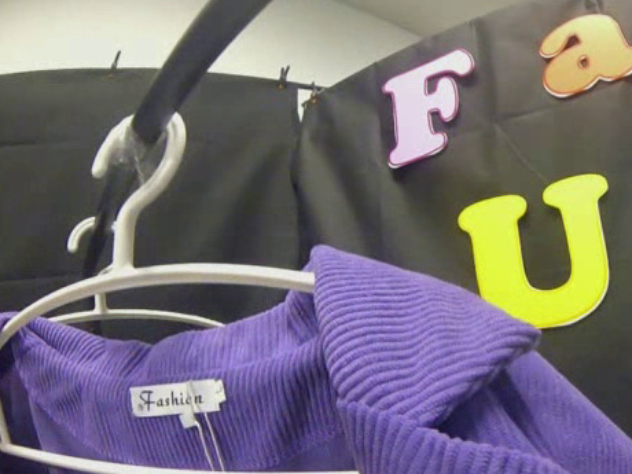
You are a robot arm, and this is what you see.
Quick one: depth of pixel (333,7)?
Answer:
284.5cm
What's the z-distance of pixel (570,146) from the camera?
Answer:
76.6cm
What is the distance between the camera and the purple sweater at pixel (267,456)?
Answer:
16.5cm
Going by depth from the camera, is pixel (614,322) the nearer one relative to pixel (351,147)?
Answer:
Yes
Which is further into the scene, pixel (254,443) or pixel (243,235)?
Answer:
Pixel (243,235)
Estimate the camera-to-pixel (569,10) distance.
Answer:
80.6cm
